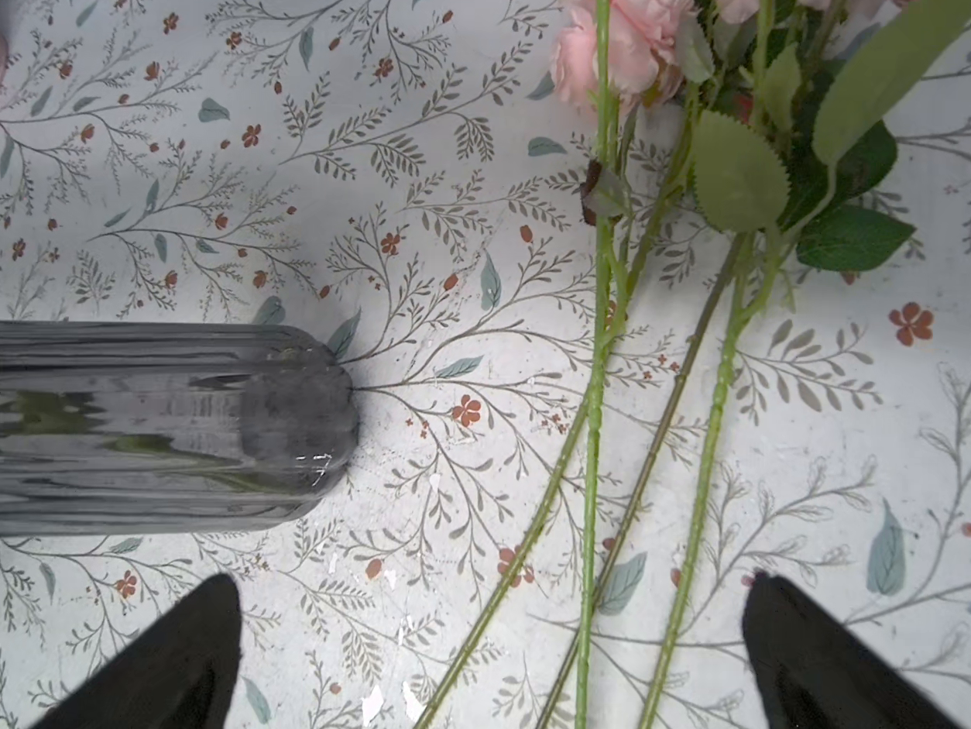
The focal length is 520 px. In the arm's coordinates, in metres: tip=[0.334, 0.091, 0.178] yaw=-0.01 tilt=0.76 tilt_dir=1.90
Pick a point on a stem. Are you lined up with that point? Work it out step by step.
Stem: pixel (728, 267)
Where the gripper would land if lowered vertically: (608, 511)
Error right in the image ≈ 0.063 m
Error up in the image ≈ 0.109 m
Image right, in the arm's axes = (cos(yaw), sin(yaw)) = (cos(-0.01), sin(-0.01)) = (1.000, -0.010)
Image up, in the arm's axes = (-sin(yaw), cos(yaw)) = (0.010, 1.000)
Move = error right * image right + error up * image up = 0.063 * (1.000, -0.010) + 0.109 * (0.010, 1.000) = (0.064, 0.108) m
Goal = tip + move = (0.334, 0.091) + (0.064, 0.108) = (0.398, 0.199) m
Distance to move = sqrt(0.064^2 + 0.108^2) = 0.126 m
Lined up (within 0.02 m)? 0.126 >= 0.02, so no
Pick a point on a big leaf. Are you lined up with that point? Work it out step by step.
Big leaf: pixel (893, 60)
Where the gripper would land if lowered vertically: (608, 511)
Error right in the image ≈ 0.104 m
Error up in the image ≈ 0.136 m
Image right, in the arm's axes = (cos(yaw), sin(yaw)) = (cos(-0.01), sin(-0.01)) = (1.000, -0.010)
Image up, in the arm's axes = (-sin(yaw), cos(yaw)) = (0.010, 1.000)
Move = error right * image right + error up * image up = 0.104 * (1.000, -0.010) + 0.136 * (0.010, 1.000) = (0.105, 0.135) m
Goal = tip + move = (0.334, 0.091) + (0.105, 0.135) = (0.439, 0.226) m
Distance to move = sqrt(0.105^2 + 0.135^2) = 0.171 m
Lined up (within 0.02 m)? 0.171 >= 0.02, so no
